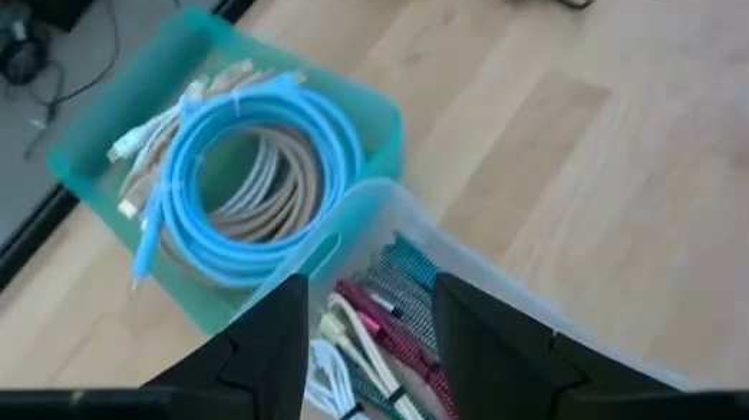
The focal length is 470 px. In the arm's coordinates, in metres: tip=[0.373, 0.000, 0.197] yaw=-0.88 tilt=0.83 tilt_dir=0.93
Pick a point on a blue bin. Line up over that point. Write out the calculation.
Blue bin: at (92, 161)
Going straight down, the gripper lands at: (425, 375)
Offset right in the image ≈ -0.284 m
Offset up in the image ≈ 0.196 m
Image right, in the arm's axes = (cos(yaw), sin(yaw)) = (cos(-0.88), sin(-0.88)) = (0.637, -0.771)
Image up, in the arm's axes = (-sin(yaw), cos(yaw)) = (0.771, 0.637)
Move = offset right × image right + offset up × image up = -0.284 × (0.637, -0.771) + 0.196 × (0.771, 0.637) = (-0.030, 0.344) m
New position = tip + move = (0.373, 0.000) + (-0.030, 0.344) = (0.343, 0.344) m
Distance to move = √((-0.030)² + 0.344²) = 0.345 m
Lined up before the move (within 0.02 m)? 0.345 ≥ 0.02, so no
